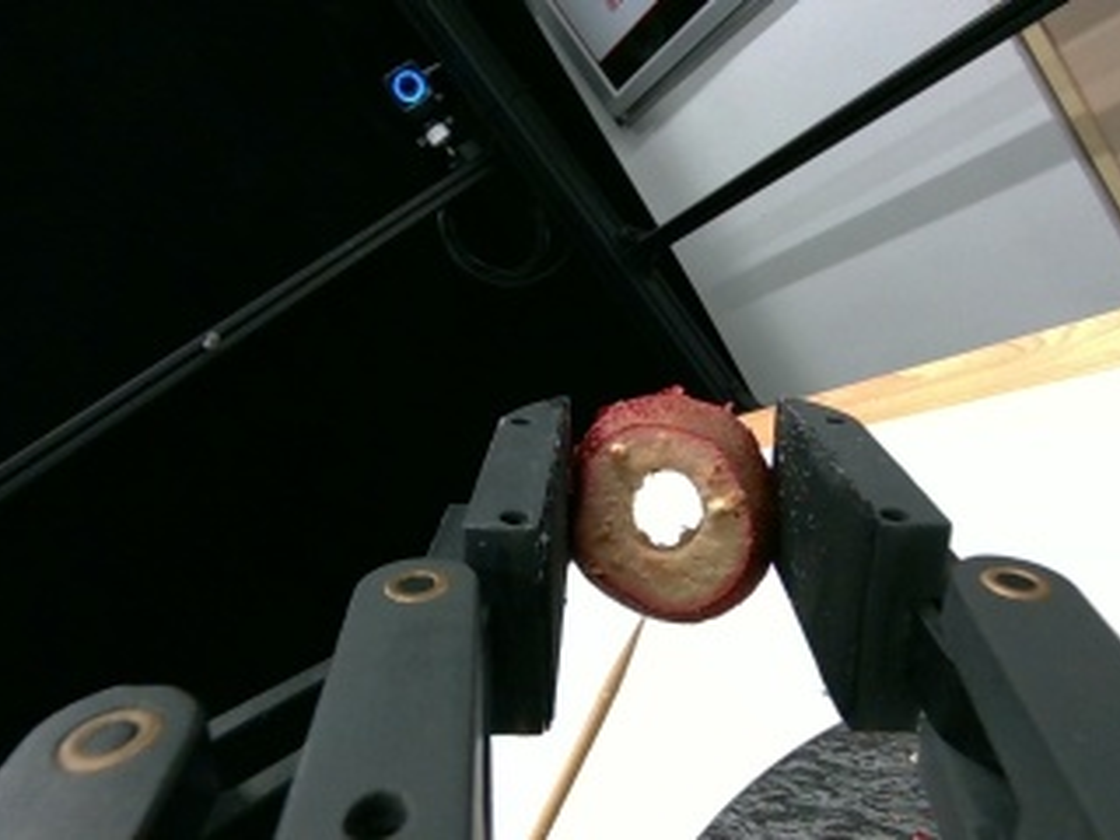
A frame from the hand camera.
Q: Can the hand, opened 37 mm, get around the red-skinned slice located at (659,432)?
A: Yes
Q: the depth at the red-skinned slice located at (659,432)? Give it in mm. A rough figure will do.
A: Roughly 99 mm.
